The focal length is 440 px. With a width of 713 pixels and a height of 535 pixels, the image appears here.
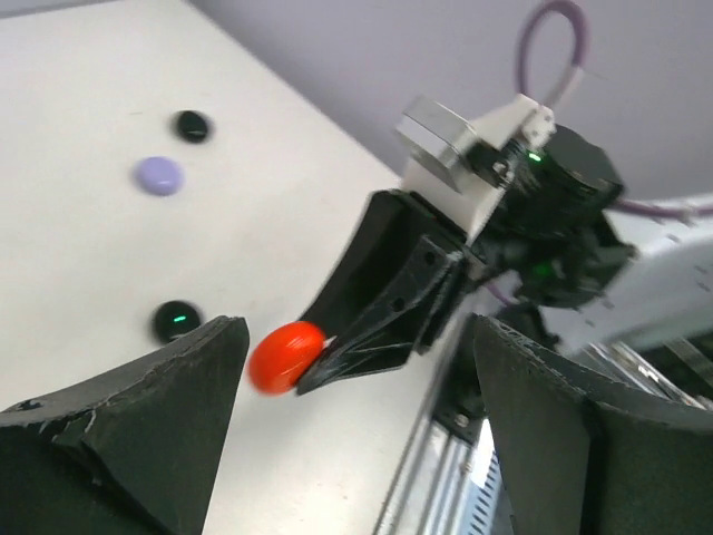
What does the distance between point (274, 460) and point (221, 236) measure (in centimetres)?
25.9

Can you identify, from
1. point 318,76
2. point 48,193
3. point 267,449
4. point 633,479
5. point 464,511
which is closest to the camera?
point 633,479

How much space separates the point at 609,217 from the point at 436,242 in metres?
0.199

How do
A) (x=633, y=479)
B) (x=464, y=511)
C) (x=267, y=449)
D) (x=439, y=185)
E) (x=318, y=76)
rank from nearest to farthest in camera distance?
(x=633, y=479) < (x=439, y=185) < (x=267, y=449) < (x=464, y=511) < (x=318, y=76)

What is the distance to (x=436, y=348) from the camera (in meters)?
0.598

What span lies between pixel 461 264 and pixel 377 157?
60.9 centimetres

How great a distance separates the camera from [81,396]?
0.079 meters

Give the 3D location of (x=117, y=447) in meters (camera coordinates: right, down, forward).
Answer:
(-0.041, 0.030, 0.074)

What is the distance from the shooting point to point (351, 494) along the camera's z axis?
432mm

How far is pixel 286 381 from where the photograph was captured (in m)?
0.246

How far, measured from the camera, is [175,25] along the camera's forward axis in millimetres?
693

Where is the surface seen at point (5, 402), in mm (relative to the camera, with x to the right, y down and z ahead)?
(-274, 102, 336)

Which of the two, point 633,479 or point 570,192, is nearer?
point 633,479

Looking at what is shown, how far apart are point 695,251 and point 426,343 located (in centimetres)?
25.3

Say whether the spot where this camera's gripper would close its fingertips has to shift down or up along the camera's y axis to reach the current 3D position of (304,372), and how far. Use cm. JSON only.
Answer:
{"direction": "down", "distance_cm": 4.0}

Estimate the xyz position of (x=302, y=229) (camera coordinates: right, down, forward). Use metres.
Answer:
(-0.073, -0.058, 0.591)

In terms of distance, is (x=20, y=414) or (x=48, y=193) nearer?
(x=20, y=414)

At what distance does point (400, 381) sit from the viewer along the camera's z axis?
21.11 inches

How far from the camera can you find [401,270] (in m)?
0.248

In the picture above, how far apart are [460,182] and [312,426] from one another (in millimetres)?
318

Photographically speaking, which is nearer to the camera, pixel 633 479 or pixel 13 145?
pixel 633 479

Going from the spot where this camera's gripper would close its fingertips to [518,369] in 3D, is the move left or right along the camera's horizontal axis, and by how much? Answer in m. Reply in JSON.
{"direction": "right", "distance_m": 0.040}

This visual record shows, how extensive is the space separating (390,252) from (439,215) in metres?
0.039

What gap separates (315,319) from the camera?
0.883 ft

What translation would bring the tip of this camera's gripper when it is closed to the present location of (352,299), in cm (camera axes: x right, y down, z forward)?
(-0.3, 0.0, 13.2)

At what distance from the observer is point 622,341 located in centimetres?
85.5

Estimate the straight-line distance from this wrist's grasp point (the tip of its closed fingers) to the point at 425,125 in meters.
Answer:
0.120
